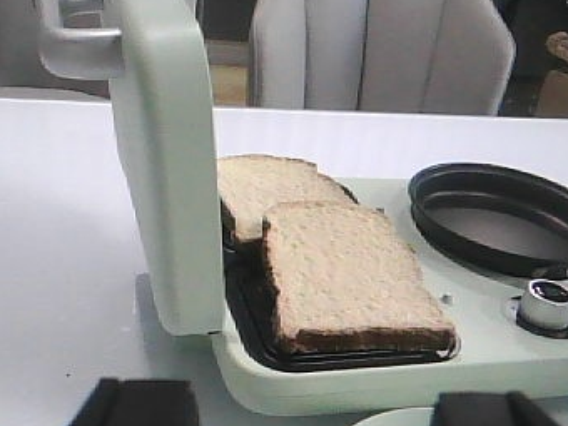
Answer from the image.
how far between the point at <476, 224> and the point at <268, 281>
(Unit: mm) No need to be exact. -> 227 mm
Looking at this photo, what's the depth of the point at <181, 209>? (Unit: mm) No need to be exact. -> 375 mm
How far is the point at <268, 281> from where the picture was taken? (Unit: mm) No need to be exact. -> 506 mm
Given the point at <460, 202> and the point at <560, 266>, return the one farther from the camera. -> the point at <460, 202>
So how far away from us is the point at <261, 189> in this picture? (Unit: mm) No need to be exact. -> 625 mm
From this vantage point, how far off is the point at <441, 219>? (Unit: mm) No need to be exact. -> 654 mm
